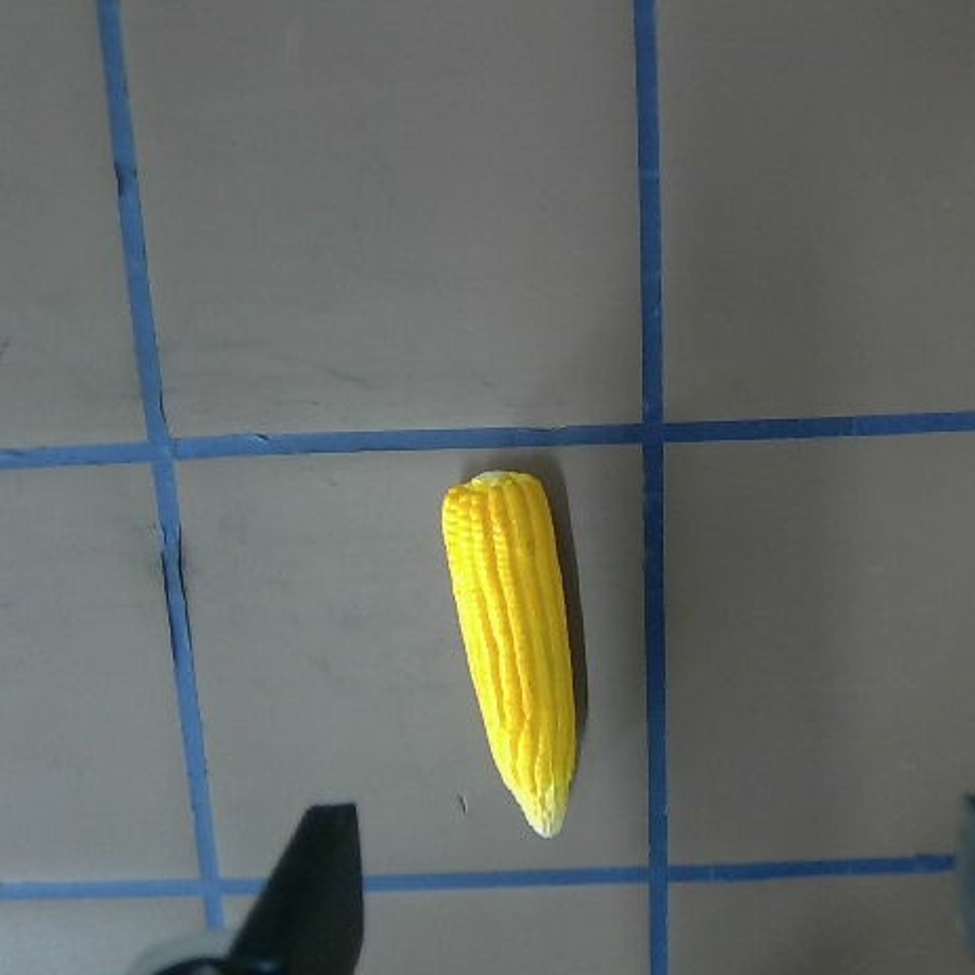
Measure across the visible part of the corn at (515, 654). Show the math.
True span: about 4.7 cm
Endpoints: (467, 663), (567, 646)
Apparent span = sqrt((567 - 467)^2 + (663 - 646)^2) = 101 px
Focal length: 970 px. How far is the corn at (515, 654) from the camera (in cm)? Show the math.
Depth = focal length * true span / apparent span = 970 * 4.7 / 101 = 45.1 cm
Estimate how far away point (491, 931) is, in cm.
52.6
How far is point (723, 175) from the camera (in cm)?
44.7
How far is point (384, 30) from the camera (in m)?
0.434
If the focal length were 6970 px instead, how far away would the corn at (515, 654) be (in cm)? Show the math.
Depth = focal length * true span / apparent span = 6970 * 4.7 / 101 = 324.3 cm
